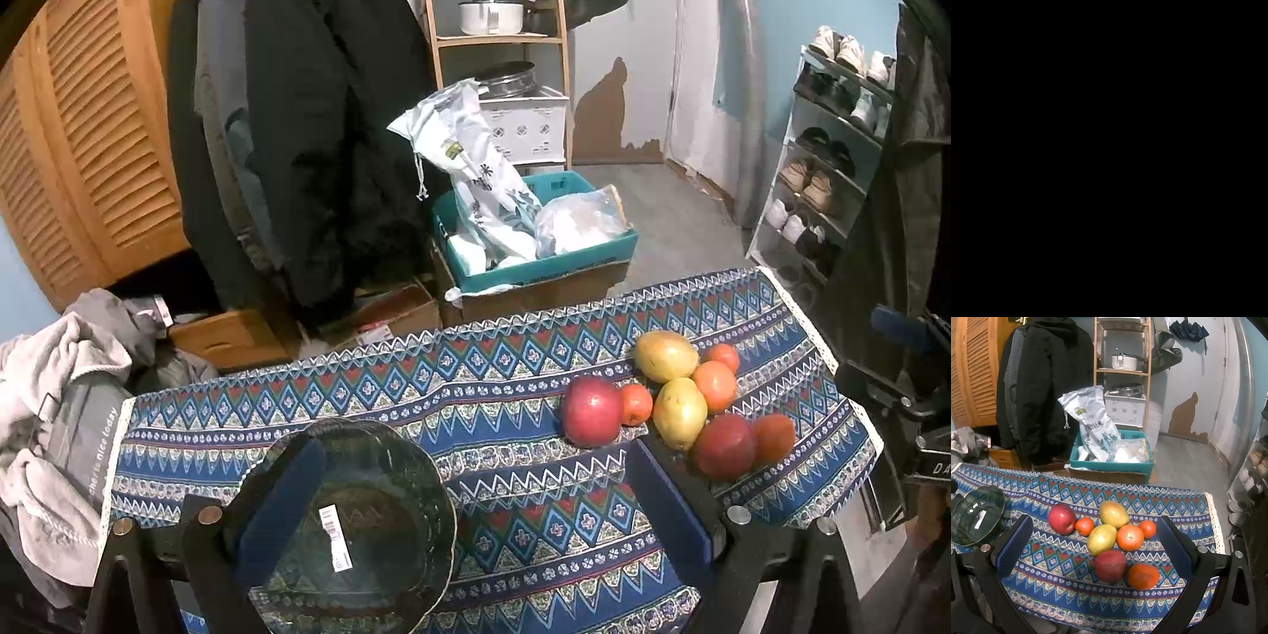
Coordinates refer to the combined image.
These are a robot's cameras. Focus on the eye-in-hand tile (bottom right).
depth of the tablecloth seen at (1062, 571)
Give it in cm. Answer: 27.5 centimetres
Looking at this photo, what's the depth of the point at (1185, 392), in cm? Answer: 126.6 centimetres
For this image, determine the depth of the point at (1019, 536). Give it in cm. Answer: 8.1 centimetres
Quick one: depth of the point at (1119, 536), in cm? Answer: 32.0 centimetres
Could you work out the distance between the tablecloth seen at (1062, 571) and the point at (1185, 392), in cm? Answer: 172.7 centimetres
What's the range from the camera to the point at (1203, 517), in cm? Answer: 37.9 centimetres
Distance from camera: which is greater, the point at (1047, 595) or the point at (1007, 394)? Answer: The point at (1007, 394)
